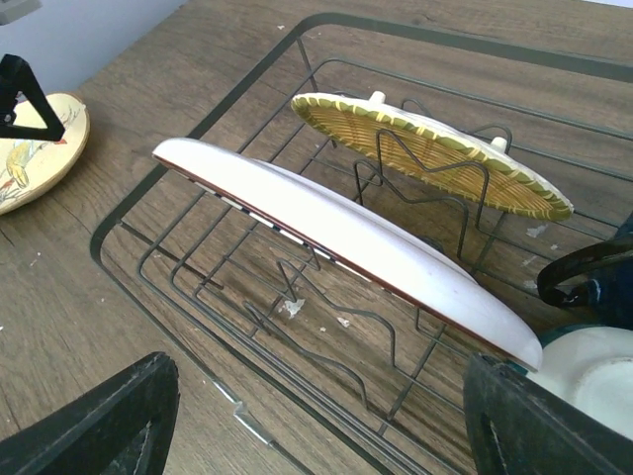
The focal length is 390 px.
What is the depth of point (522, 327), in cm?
13.1
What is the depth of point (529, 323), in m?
0.260
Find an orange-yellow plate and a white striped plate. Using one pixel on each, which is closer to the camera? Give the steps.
Orange-yellow plate: pixel (435, 153), depth ≈ 24.4 cm
White striped plate: pixel (346, 237), depth ≈ 10.7 cm
Comparison: 10.7 < 24.4
Closer: white striped plate
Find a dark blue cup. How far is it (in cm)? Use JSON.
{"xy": [598, 282], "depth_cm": 22.0}
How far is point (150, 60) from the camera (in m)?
0.550
